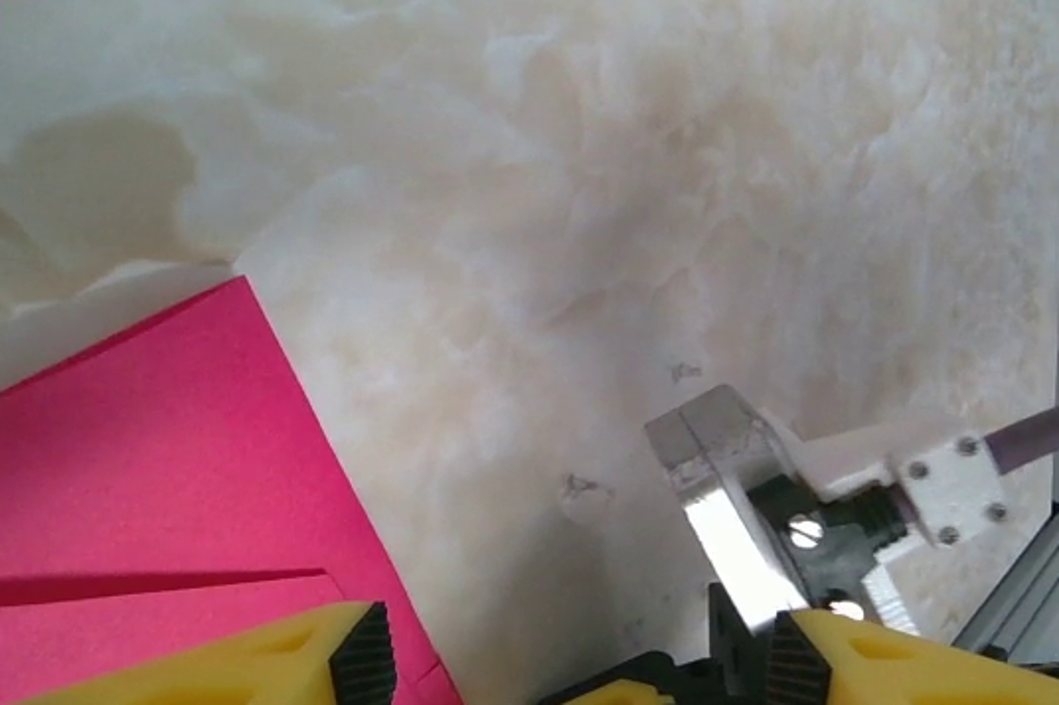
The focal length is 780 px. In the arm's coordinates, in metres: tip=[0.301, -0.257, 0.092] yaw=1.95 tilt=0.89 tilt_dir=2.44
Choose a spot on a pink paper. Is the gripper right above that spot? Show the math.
Pink paper: at (137, 474)
Spot straight below the gripper: (274, 516)
Error right in the picture ≈ -0.024 m
Error up in the picture ≈ 0.012 m
Picture right, in the arm's axes = (cos(yaw), sin(yaw)) = (cos(1.95), sin(1.95)) = (-0.370, 0.929)
Picture up, in the arm's axes = (-sin(yaw), cos(yaw)) = (-0.929, -0.370)
Move = error right × picture right + error up × picture up = -0.024 × (-0.370, 0.929) + 0.012 × (-0.929, -0.370) = (-0.002, -0.027) m
Target = tip + move = (0.301, -0.257) + (-0.002, -0.027) = (0.299, -0.284) m
Length of the move = √((-0.002)² + (-0.027)²) = 0.027 m
Lined up (within 0.02 m)? 0.027 ≥ 0.02, so no
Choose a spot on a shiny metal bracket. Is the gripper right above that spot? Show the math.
Shiny metal bracket: at (728, 474)
Spot straight below the gripper: (274, 516)
Error right in the picture ≈ 0.054 m
Error up in the picture ≈ 0.010 m
Picture right, in the arm's axes = (cos(yaw), sin(yaw)) = (cos(1.95), sin(1.95)) = (-0.370, 0.929)
Picture up, in the arm's axes = (-sin(yaw), cos(yaw)) = (-0.929, -0.370)
Move = error right × picture right + error up × picture up = 0.054 × (-0.370, 0.929) + 0.010 × (-0.929, -0.370) = (-0.029, 0.046) m
Target = tip + move = (0.301, -0.257) + (-0.029, 0.046) = (0.272, -0.211) m
Length of the move = √((-0.029)² + 0.046²) = 0.054 m
Lined up (within 0.02 m)? 0.054 ≥ 0.02, so no
